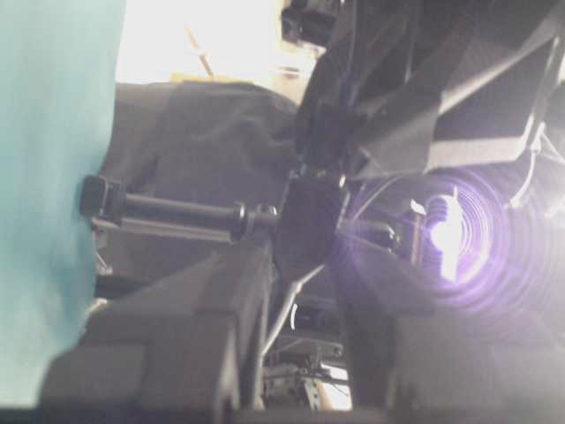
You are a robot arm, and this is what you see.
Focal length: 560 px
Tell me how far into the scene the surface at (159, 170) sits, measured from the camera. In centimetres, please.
82.3 centimetres

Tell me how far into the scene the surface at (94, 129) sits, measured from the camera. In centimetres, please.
48.7 centimetres

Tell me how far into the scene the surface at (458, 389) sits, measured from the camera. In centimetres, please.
6.9 centimetres

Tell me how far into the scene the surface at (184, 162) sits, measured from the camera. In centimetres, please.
83.2 centimetres

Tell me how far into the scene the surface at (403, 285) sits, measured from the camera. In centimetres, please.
9.7 centimetres

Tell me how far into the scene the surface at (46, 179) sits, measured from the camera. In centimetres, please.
40.9 centimetres

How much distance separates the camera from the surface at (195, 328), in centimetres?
7.8 centimetres

